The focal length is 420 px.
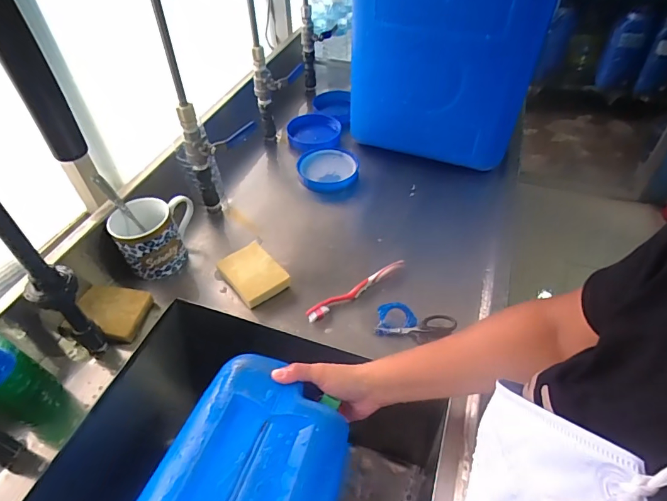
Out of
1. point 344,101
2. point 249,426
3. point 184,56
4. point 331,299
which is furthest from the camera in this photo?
point 184,56

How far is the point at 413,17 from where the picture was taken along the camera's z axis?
0.69 metres

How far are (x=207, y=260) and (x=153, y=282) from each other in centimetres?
11.3

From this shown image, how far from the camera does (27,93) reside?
223 mm

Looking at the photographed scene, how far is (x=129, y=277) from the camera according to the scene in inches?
26.66

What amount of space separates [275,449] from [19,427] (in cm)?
33.2

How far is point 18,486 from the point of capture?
493mm

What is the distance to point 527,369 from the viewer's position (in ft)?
1.42

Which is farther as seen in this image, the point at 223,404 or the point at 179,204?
the point at 179,204

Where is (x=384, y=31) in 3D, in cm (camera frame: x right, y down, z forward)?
(8.8, -37.7, 72.2)

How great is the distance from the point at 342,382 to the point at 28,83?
0.40 meters

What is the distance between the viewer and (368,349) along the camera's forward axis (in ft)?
1.92

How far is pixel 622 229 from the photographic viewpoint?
1987 millimetres

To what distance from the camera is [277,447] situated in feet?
1.40

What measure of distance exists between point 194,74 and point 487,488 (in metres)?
1.47

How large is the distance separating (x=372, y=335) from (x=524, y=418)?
1.075 feet

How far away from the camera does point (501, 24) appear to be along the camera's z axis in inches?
25.62

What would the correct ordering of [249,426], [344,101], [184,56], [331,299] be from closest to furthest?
[249,426] < [331,299] < [344,101] < [184,56]

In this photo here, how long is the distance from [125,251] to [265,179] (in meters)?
0.36

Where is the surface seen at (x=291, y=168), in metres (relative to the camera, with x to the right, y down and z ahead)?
(-0.096, -0.185, 0.944)

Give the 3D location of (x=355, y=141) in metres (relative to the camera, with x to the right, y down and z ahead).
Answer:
(0.049, -0.244, 0.941)

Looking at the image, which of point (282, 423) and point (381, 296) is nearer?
point (282, 423)

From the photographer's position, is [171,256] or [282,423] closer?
[282,423]
